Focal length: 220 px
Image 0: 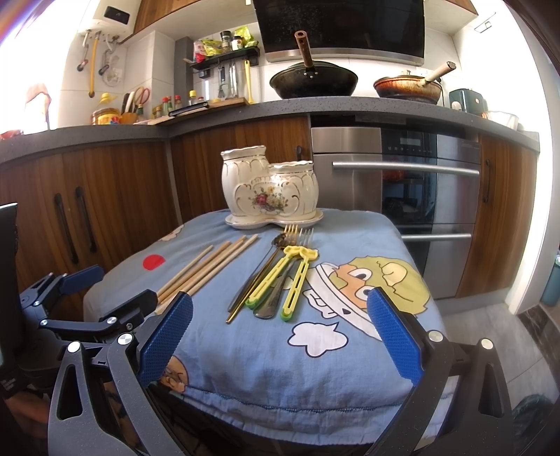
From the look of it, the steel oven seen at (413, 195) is 21.8 inches from the camera.
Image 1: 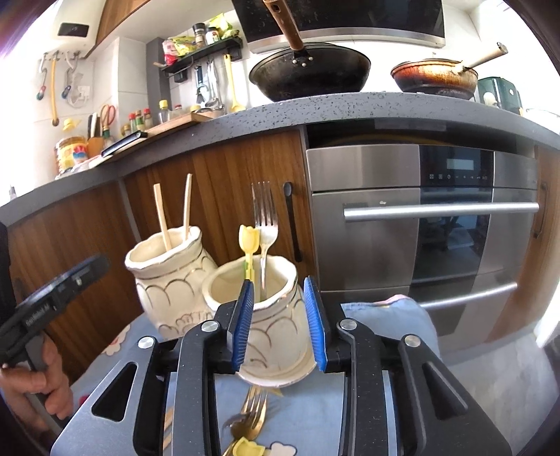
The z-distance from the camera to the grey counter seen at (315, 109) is 11.2 inches.
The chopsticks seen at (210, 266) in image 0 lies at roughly 10.7 inches from the camera.
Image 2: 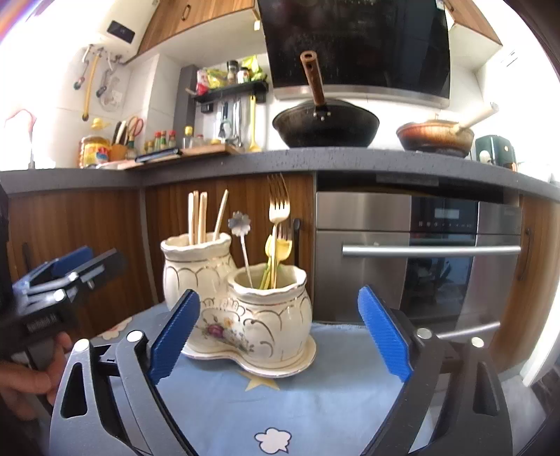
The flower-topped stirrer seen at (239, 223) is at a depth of 9.6 inches.
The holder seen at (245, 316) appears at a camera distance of 7.3 inches.
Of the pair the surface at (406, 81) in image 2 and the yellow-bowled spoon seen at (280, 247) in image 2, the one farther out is the surface at (406, 81) in image 2.
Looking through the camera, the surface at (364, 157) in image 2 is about 14.2 inches away.
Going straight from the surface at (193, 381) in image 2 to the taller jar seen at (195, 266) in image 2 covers 5.4 inches.
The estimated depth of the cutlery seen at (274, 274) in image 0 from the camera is 9.3 inches.
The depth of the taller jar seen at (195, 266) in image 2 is 7.9 inches.
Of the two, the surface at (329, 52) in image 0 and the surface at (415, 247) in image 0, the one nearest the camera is the surface at (415, 247) in image 0.
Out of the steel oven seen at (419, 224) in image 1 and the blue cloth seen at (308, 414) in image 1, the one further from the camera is the steel oven.
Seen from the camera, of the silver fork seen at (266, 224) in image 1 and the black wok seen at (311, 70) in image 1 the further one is the black wok.
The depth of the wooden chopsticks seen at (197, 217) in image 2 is 10.6 inches.
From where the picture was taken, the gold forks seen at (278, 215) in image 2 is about 10.1 inches away.
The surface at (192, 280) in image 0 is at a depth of 9.6 inches.
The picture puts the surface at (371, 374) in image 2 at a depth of 7.6 inches.
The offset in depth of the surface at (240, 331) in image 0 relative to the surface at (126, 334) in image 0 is 4.0 inches.
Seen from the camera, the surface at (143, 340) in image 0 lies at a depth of 2.5 inches.
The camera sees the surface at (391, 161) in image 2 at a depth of 13.7 inches.
